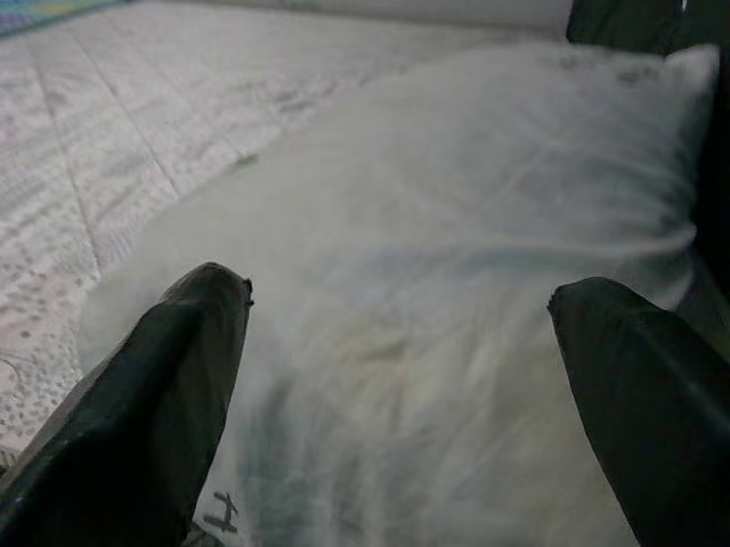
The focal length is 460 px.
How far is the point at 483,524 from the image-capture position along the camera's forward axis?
13.5 centimetres

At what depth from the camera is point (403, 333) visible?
16.8cm

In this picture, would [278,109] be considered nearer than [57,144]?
No

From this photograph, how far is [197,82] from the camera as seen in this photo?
0.800m

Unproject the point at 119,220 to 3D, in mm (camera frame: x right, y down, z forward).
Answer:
(-243, -48, 460)

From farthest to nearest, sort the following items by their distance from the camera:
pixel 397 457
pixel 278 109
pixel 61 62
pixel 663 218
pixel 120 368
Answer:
pixel 61 62
pixel 278 109
pixel 663 218
pixel 397 457
pixel 120 368

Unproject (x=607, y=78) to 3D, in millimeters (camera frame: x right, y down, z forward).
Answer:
(175, -138, 339)

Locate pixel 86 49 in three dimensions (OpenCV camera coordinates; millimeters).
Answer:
(-567, -445, 948)

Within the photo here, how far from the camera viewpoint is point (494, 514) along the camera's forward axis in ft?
0.443

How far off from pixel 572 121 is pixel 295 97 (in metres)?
0.566

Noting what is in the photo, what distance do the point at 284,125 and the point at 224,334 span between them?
624 mm

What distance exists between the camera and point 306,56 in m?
0.944

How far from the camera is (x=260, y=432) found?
179 mm

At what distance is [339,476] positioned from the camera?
16.0 cm

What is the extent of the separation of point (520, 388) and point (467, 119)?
0.569ft

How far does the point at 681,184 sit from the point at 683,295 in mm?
113

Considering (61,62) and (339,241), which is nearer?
(339,241)

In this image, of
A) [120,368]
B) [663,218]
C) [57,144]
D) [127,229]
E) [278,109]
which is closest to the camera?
[120,368]

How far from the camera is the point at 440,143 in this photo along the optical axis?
0.816 ft

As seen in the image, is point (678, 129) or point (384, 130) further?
point (678, 129)

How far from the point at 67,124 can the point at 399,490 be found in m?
0.702

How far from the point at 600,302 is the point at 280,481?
0.138 metres

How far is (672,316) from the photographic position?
0.077 metres
